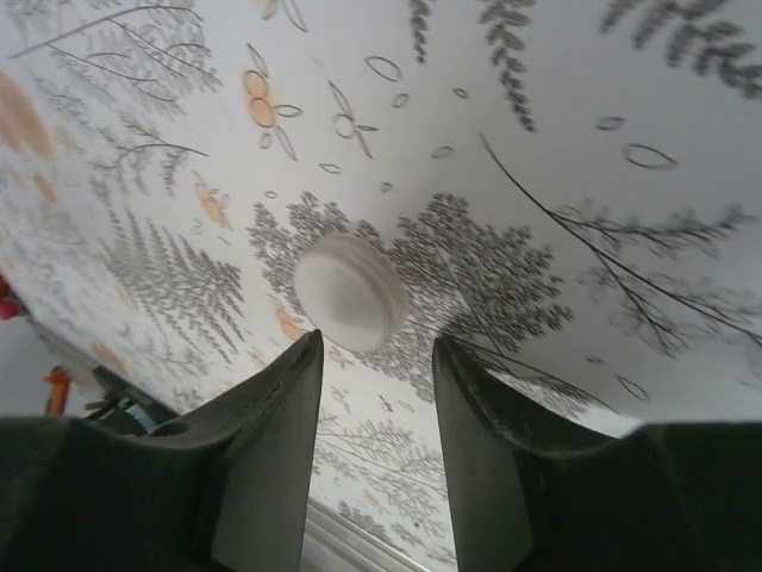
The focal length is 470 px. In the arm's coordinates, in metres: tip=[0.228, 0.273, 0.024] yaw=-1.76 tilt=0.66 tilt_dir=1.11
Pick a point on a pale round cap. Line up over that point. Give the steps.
Pale round cap: pixel (349, 290)
Going straight down, the gripper lands at: (391, 330)
Offset right in the picture: about -0.015 m
Offset up in the picture: about 0.012 m
Picture right, in the arm's axes = (cos(yaw), sin(yaw)) = (cos(-1.76), sin(-1.76)) = (-0.188, -0.982)
Picture up, in the arm's axes = (-sin(yaw), cos(yaw)) = (0.982, -0.188)
Move = offset right * picture right + offset up * picture up = -0.015 * (-0.188, -0.982) + 0.012 * (0.982, -0.188) = (0.015, 0.012) m
Goal = tip + move = (0.228, 0.273) + (0.015, 0.012) = (0.243, 0.285) m
Distance to move = sqrt(0.015^2 + 0.012^2) = 0.019 m
Lined up before moving (within 0.02 m)? 0.019 < 0.02, so yes
